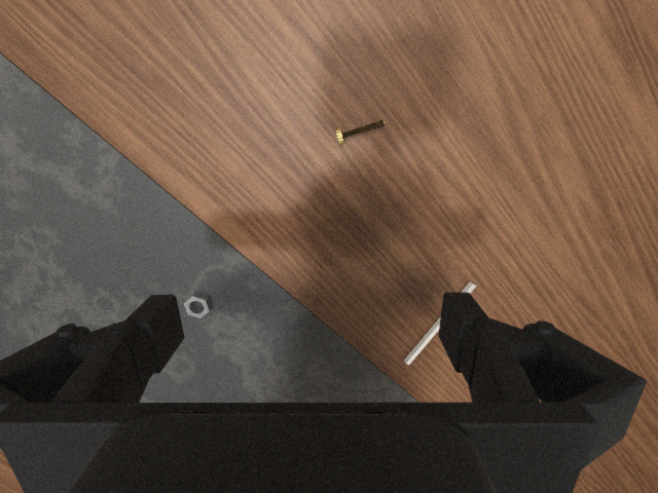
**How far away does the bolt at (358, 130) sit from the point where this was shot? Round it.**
Estimated at 19 cm.

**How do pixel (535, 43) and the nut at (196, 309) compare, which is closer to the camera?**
pixel (535, 43)

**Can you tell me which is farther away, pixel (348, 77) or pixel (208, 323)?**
Pixel (208, 323), I'd say.

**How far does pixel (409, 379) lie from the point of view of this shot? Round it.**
Depth: 27 cm.

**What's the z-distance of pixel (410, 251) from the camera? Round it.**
I'd estimate 23 cm.

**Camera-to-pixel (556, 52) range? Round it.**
19 cm.

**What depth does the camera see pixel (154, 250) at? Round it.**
Maybe 23 cm.

